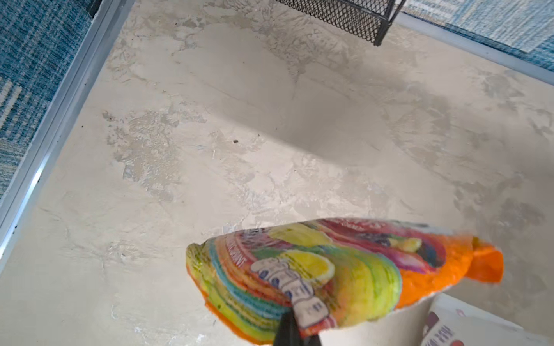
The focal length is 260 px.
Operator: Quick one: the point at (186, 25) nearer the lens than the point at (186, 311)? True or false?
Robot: false
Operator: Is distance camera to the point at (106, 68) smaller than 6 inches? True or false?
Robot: false
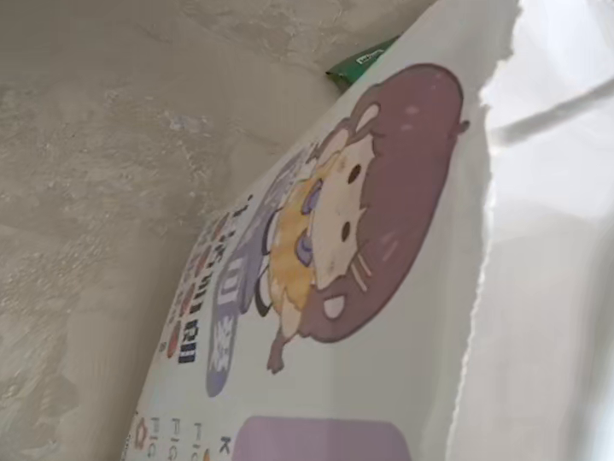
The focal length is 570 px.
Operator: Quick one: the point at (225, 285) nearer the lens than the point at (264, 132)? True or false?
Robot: true
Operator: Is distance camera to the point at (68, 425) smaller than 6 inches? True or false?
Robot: false
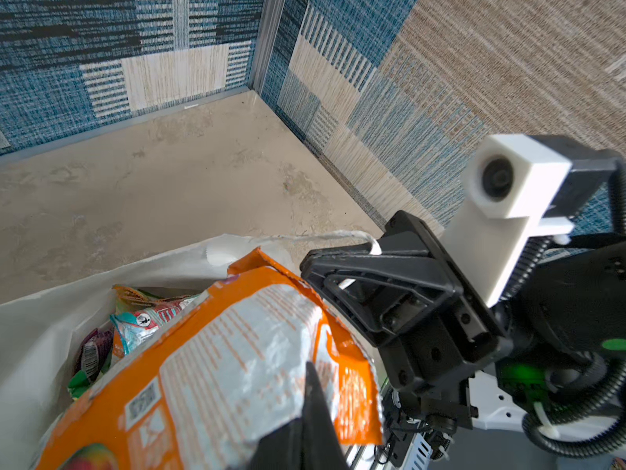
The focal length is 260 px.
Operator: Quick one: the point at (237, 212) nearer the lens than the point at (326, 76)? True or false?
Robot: true
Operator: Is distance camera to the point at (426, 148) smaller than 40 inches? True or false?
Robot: true
